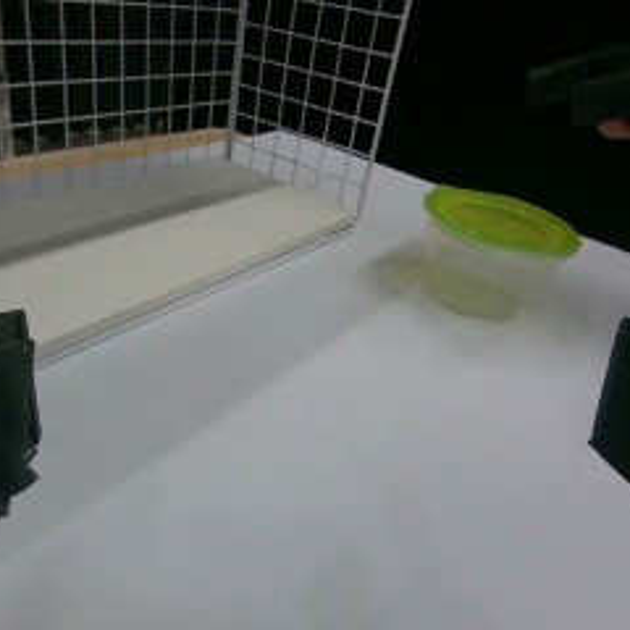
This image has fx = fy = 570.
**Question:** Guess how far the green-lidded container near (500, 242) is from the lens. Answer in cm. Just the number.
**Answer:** 34.7

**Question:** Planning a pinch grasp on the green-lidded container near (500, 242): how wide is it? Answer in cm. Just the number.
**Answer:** 7.9

